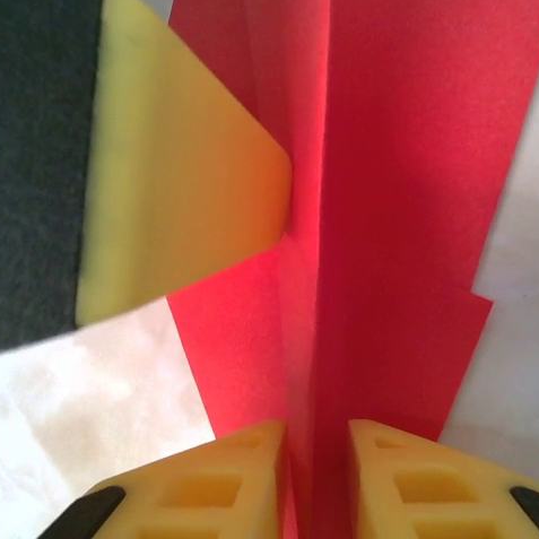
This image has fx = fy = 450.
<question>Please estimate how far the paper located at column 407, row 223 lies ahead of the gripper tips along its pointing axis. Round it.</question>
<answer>about 2 cm</answer>
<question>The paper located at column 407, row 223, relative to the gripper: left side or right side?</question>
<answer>right</answer>
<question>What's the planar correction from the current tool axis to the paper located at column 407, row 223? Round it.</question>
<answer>right: 2 cm and up: 4 cm</answer>
